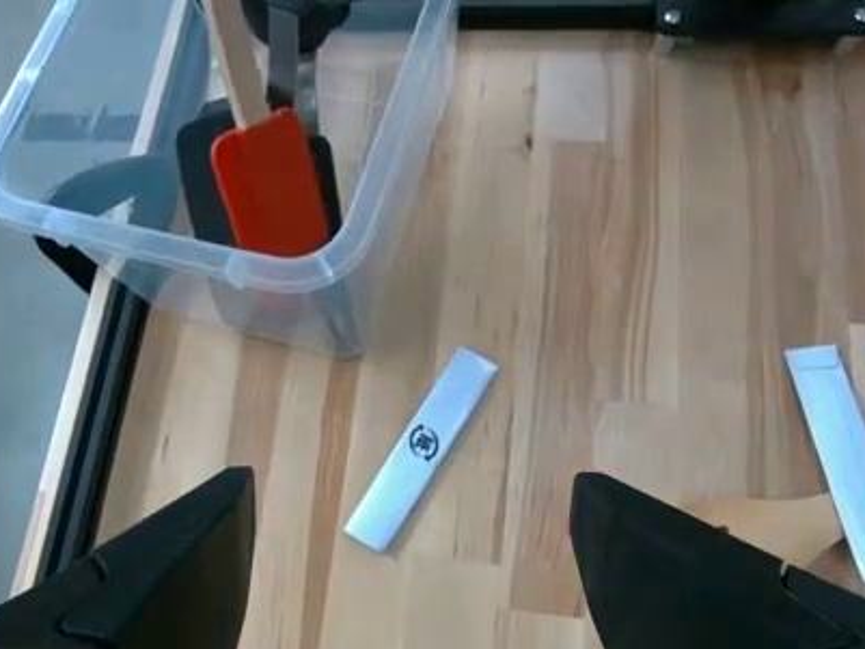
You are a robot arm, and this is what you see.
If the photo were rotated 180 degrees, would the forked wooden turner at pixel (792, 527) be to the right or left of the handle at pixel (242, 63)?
left
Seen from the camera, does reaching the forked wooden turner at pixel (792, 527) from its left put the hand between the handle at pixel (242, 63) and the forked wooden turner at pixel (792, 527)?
yes
